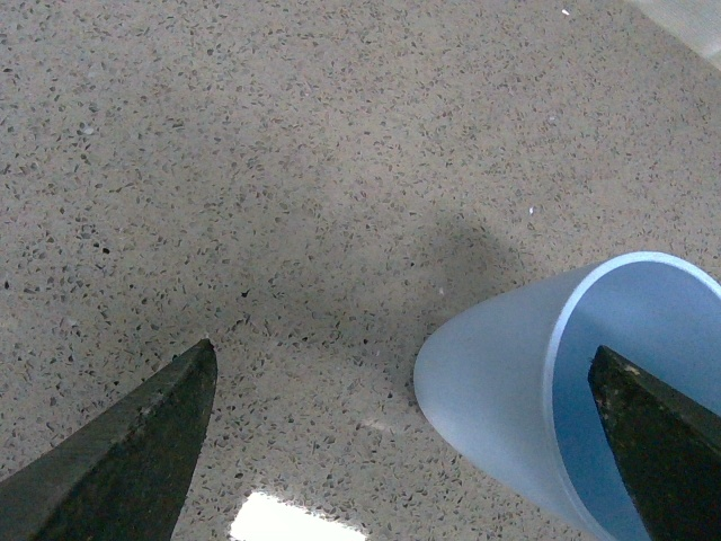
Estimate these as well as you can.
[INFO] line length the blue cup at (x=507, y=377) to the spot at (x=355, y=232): 4.2in.
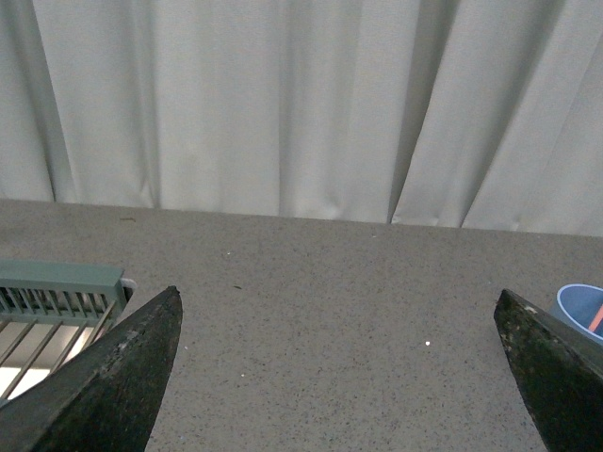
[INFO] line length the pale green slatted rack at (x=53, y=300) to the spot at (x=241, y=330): 10.2in.
